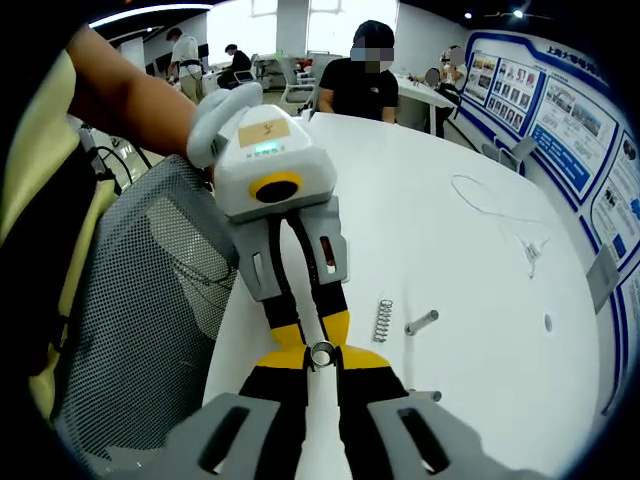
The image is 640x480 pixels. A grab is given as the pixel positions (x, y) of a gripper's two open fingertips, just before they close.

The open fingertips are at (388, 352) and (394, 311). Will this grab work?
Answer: No

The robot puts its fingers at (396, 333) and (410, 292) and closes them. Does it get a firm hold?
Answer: No

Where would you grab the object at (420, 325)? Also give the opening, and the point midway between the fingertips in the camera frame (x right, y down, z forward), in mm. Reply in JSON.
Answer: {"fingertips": [[419, 303], [419, 343]], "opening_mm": 48, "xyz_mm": [107, 85, 208]}

